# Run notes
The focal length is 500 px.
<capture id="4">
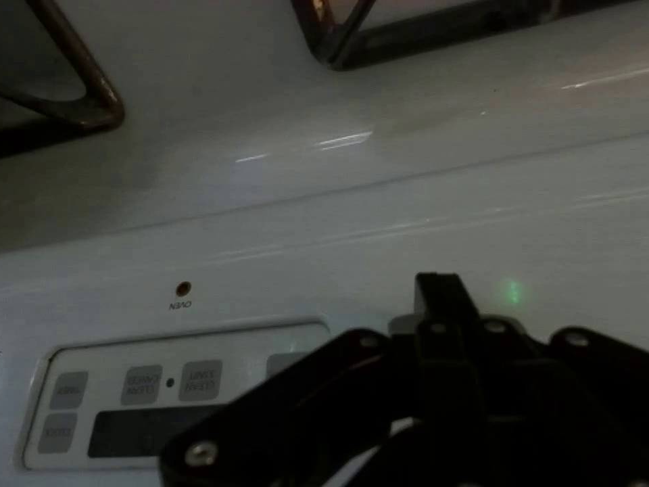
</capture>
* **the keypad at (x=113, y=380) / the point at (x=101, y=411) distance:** 0.5 in.
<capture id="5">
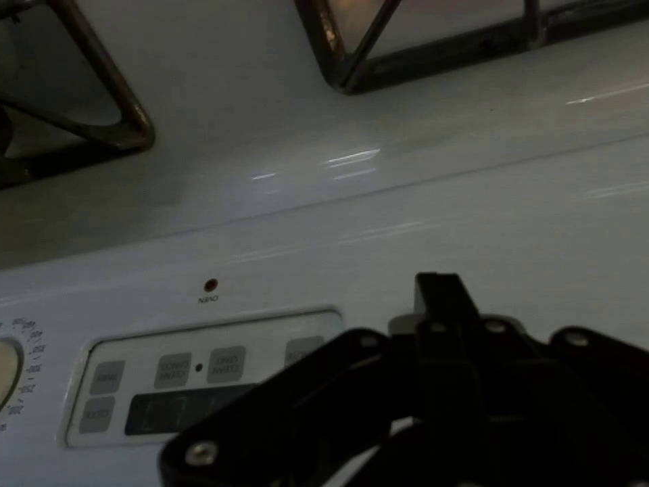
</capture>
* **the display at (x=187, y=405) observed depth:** 9.0 in.
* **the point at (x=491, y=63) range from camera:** 12.1 in.
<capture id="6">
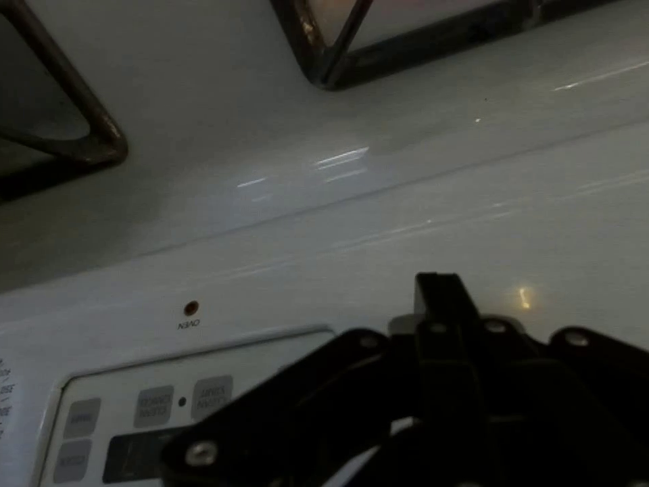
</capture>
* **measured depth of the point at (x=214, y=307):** 8.9 in.
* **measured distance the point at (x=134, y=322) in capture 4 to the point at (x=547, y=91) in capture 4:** 10.0 in.
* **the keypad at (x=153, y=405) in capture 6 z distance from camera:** 8.6 in.
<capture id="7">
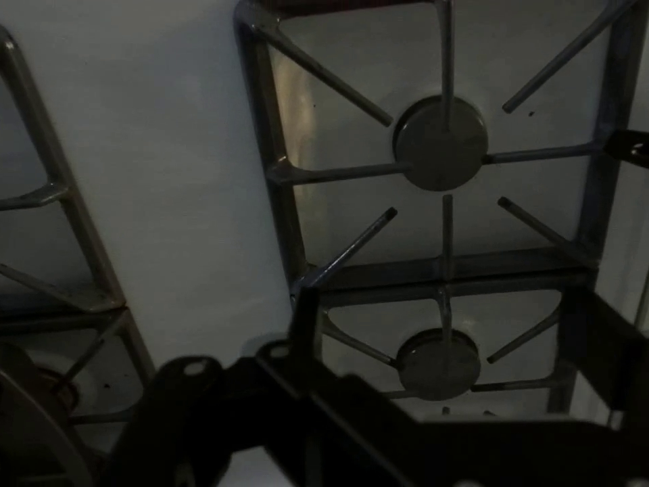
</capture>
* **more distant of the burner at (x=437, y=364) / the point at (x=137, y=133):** The burner at (x=437, y=364).
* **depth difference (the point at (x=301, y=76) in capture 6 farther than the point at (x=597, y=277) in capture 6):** 5.9 in.
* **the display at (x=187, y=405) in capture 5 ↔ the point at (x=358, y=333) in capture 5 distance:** 5.4 in.
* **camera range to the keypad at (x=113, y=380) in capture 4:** 8.8 in.
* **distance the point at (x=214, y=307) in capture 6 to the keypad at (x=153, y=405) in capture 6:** 1.9 in.
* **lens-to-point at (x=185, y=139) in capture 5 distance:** 15.2 in.
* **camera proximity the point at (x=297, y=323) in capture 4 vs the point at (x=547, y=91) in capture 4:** The point at (x=297, y=323) in capture 4.
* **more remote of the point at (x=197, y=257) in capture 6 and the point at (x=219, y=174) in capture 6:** The point at (x=219, y=174) in capture 6.
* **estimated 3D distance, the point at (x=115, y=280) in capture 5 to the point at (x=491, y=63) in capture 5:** 10.2 in.
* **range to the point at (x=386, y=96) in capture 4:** 12.0 in.
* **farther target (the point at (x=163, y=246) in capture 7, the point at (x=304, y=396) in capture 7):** The point at (x=163, y=246) in capture 7.
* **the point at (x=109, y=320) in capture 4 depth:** 9.3 in.
